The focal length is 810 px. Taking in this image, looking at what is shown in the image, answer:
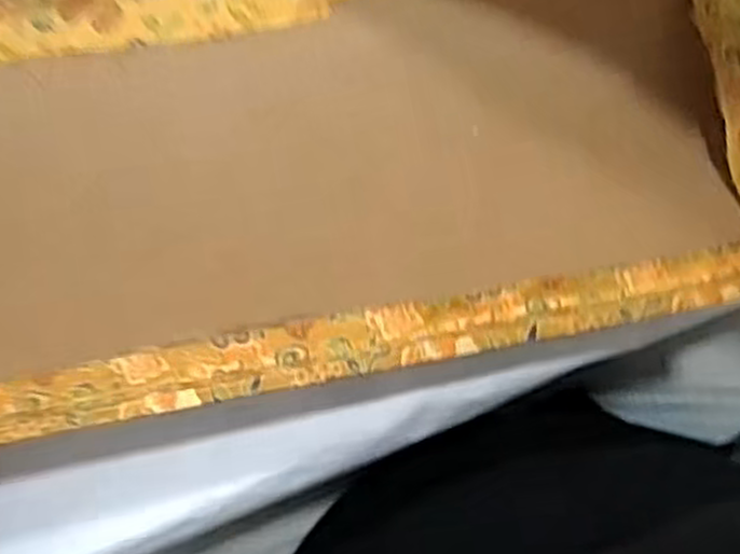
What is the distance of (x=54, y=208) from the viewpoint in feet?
0.935

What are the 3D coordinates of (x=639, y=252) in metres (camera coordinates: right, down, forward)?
(0.100, -0.012, 0.330)

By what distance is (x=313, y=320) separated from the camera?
304 millimetres

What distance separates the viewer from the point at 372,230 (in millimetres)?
312

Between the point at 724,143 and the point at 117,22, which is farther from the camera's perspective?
the point at 724,143

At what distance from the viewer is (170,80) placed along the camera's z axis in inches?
11.48

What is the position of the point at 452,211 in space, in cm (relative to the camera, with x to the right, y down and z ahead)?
(3.0, -2.7, 31.8)

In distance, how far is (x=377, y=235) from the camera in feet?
1.025

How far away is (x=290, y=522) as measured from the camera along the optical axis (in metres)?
0.474

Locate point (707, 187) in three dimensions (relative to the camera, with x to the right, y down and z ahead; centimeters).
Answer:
(12.6, -3.7, 33.2)

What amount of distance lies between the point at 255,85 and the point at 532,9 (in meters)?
0.112

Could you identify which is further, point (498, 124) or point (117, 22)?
point (498, 124)

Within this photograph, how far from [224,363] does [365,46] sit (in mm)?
131

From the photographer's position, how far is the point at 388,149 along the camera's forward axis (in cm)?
31.3

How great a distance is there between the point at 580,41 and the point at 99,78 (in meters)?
0.186

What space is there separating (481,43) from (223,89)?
101mm

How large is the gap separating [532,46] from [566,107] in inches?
1.06

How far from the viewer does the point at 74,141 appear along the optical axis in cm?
28.4

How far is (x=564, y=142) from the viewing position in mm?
324

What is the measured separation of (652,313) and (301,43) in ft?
0.520
